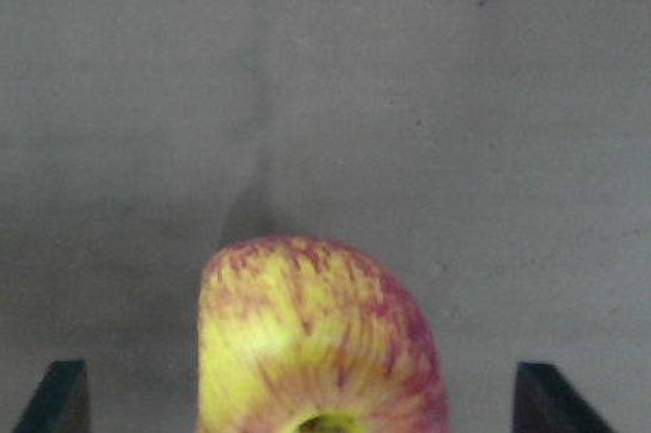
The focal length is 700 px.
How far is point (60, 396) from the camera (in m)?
0.13
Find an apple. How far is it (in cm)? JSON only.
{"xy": [323, 402], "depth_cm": 14.4}
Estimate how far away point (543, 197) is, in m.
0.20
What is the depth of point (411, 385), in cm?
14.5
